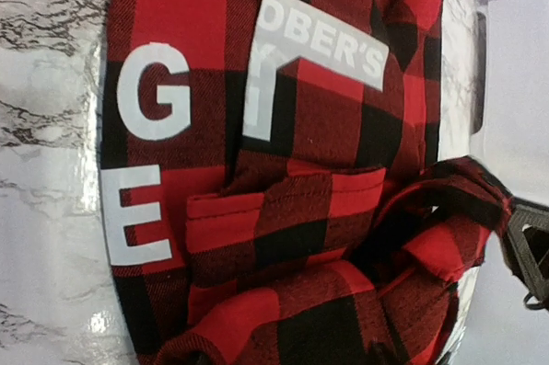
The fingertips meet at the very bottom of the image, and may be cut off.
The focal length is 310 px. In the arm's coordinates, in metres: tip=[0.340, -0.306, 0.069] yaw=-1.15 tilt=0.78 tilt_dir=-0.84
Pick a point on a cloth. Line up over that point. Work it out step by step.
Cloth: at (259, 207)
Spot straight below the gripper: (255, 335)
Offset right in the picture: about 0.013 m
Offset up in the picture: about 0.044 m
Picture right, in the arm's axes = (cos(yaw), sin(yaw)) = (cos(-1.15), sin(-1.15)) = (0.408, -0.913)
Picture up, in the arm's axes = (-sin(yaw), cos(yaw)) = (0.913, 0.408)
Move = offset right * picture right + offset up * picture up = 0.013 * (0.408, -0.913) + 0.044 * (0.913, 0.408) = (0.045, 0.006) m
Goal = tip + move = (0.340, -0.306) + (0.045, 0.006) = (0.385, -0.300) m
Length of the move = sqrt(0.045^2 + 0.006^2) = 0.045 m
Lined up to begin with (within 0.02 m)? 0.045 >= 0.02, so no
